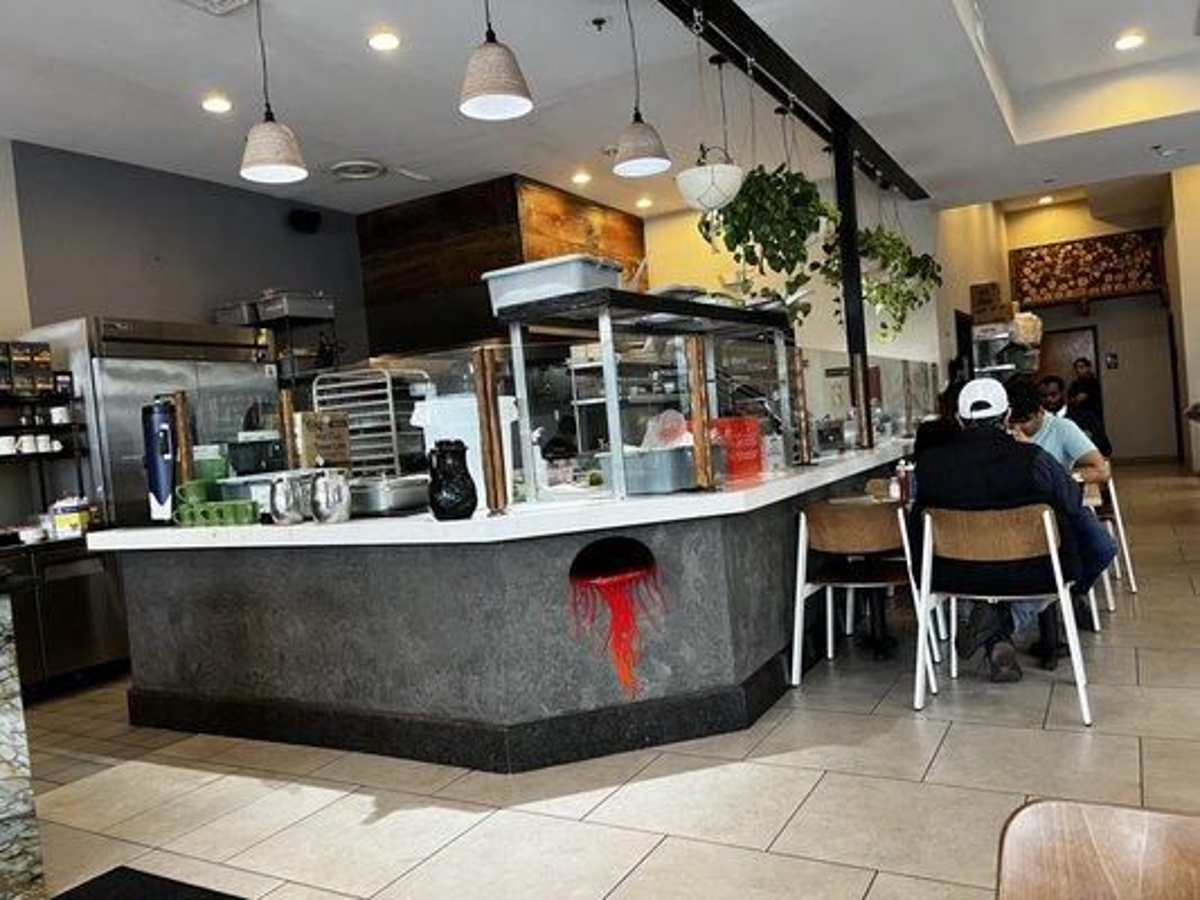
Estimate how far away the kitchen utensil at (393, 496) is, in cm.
370.5
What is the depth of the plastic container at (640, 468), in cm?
339.1
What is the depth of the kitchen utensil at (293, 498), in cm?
362.5
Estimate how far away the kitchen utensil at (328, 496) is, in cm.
355.1
